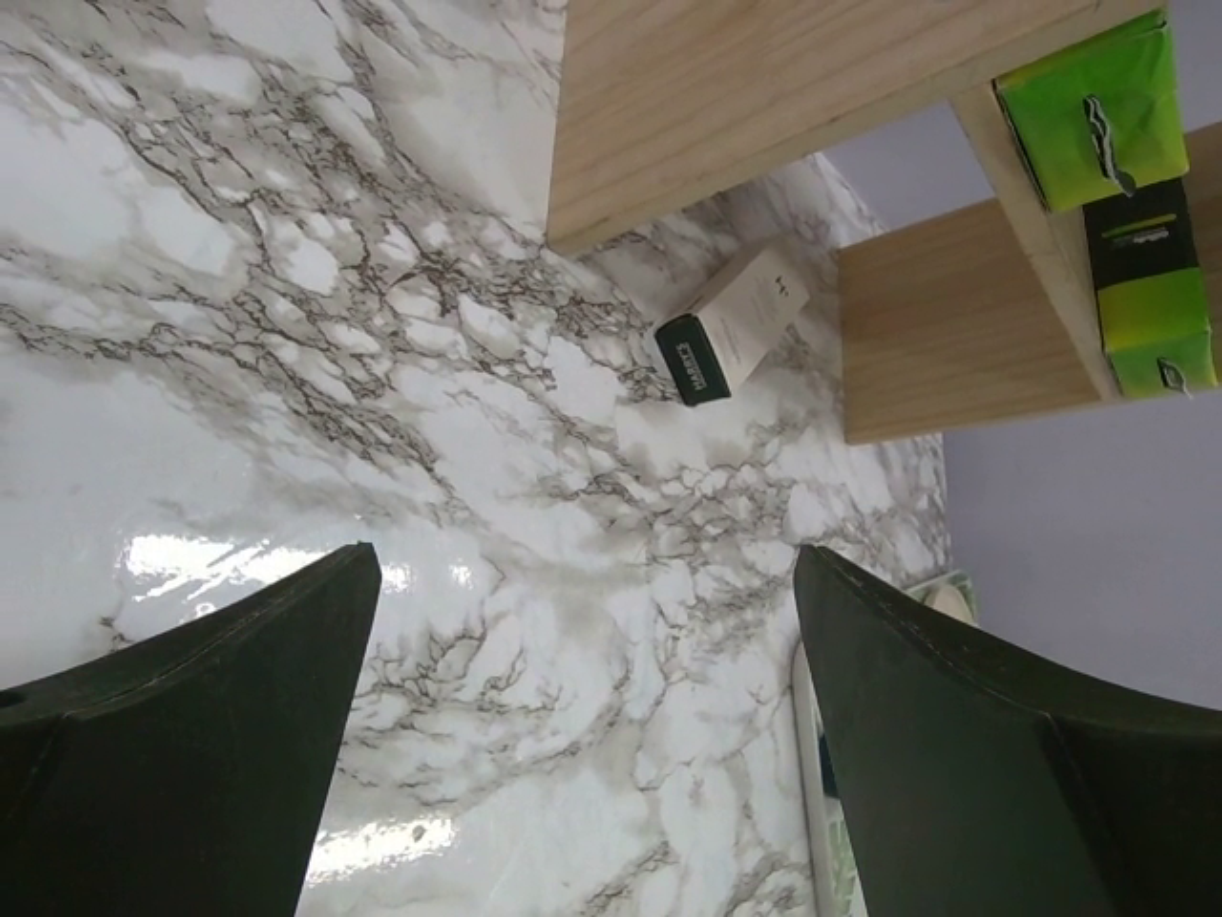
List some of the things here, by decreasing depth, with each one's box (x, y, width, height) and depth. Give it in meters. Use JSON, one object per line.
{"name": "wooden shelf", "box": [840, 124, 382, 319], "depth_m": 0.645}
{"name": "green and black box", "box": [1085, 180, 133, 217], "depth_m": 0.467}
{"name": "wooden shelf", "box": [953, 82, 168, 319], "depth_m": 0.370}
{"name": "wooden shelf", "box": [548, 0, 611, 252], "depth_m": 0.364}
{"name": "green and black box", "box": [995, 10, 193, 200], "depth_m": 0.282}

